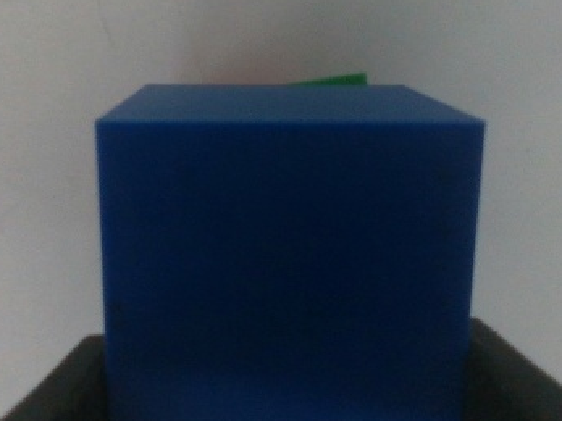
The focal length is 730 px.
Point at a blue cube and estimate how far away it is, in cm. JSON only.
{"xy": [288, 192], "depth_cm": 10.1}
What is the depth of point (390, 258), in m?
0.102
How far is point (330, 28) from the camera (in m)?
0.254
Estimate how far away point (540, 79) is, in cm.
25.7
